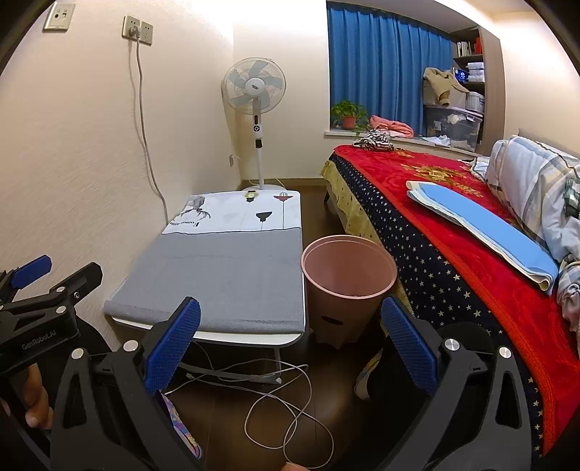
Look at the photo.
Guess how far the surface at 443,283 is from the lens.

32.7 cm

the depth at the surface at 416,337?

7.5 cm

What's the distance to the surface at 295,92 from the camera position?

153.3 cm

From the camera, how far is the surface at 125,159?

46.6 cm

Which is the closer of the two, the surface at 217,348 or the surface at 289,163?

the surface at 217,348

